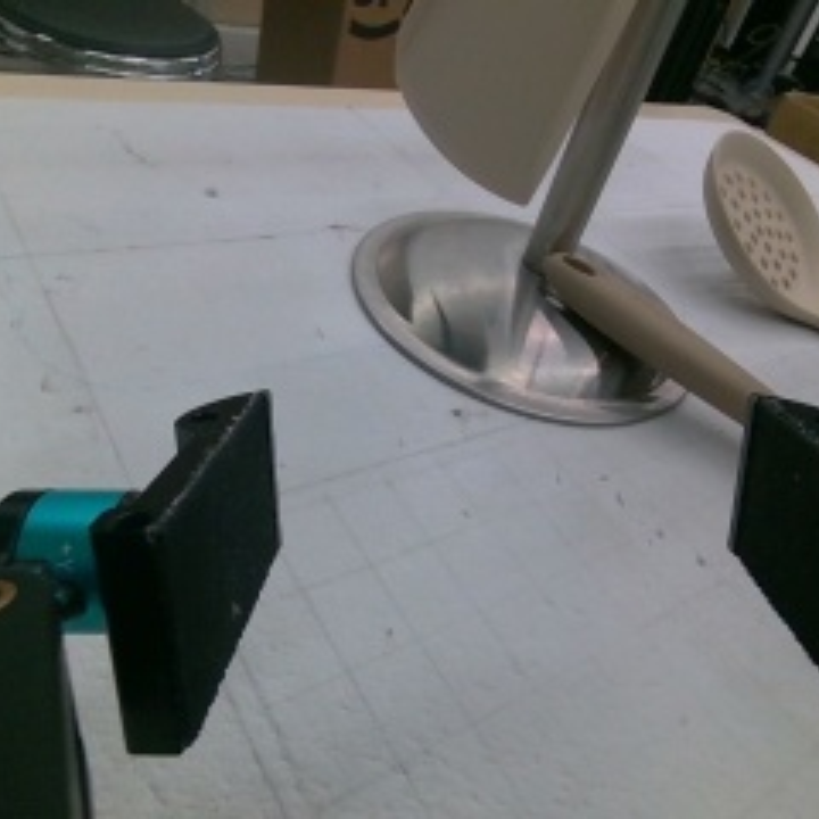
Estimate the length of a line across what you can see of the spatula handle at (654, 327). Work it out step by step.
Real size ≈ 2.0 cm
Edges: (634, 356), (667, 311)
Size in the image = √((667 - 634)² + (356 - 311)²) = 56 px
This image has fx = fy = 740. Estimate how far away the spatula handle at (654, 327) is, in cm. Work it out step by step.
Distance from the camera = focal length × real size / size in the image = 740 × 2.0 / 56 = 26.4 cm
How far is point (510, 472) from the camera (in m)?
0.235
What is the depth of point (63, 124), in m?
0.327
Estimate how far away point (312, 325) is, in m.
0.265
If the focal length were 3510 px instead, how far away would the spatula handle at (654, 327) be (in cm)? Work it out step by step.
Distance from the camera = focal length × real size / size in the image = 3510 × 2.0 / 56 = 125.4 cm
